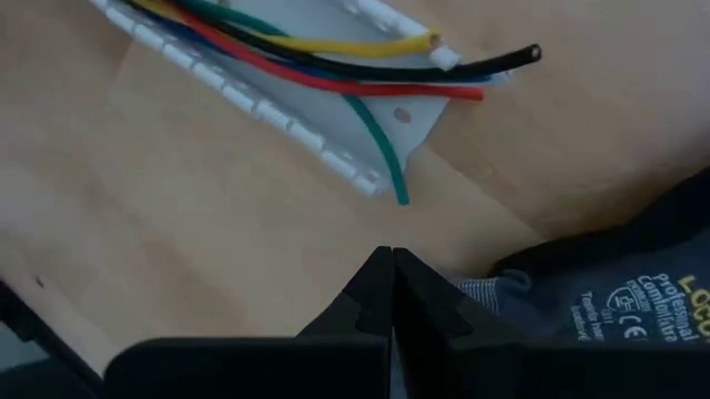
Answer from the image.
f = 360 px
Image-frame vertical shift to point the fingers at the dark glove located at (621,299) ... Down.
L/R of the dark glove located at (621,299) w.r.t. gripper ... Right.
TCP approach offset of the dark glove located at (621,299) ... 1.0 centimetres.
